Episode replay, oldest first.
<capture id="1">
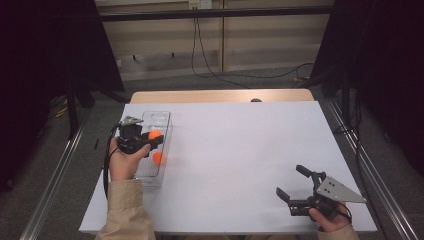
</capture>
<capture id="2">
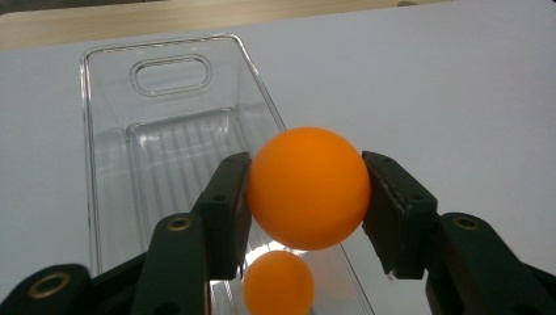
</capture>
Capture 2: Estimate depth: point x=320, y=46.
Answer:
About 32.4 cm.
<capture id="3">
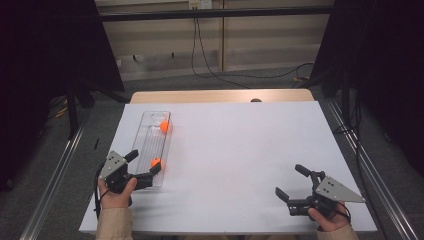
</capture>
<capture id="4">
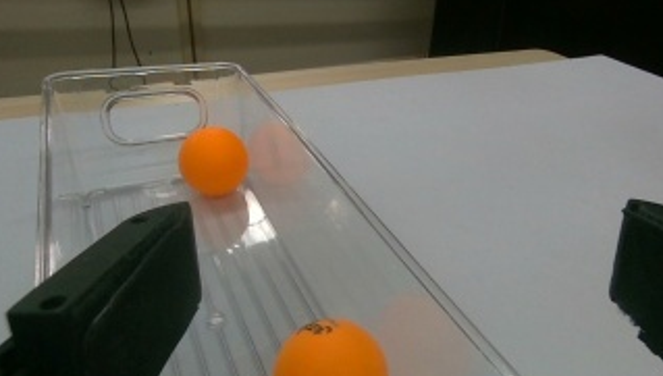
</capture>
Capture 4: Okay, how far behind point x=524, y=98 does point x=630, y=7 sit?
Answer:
My estimate is 56.9 cm.
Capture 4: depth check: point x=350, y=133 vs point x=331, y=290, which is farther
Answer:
Point x=350, y=133.
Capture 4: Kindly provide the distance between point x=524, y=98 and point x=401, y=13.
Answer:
I get 144.7 cm.
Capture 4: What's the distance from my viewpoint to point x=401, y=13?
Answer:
I'd say 178.0 cm.
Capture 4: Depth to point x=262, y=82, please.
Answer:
Around 50.3 cm.
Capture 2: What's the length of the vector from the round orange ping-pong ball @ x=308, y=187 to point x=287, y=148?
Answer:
That's roughly 1.2 cm.
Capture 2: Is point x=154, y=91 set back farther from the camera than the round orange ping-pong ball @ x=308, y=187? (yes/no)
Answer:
Yes
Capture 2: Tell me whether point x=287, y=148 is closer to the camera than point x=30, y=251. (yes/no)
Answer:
Yes
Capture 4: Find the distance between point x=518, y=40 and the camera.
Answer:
138.9 cm, roughly.
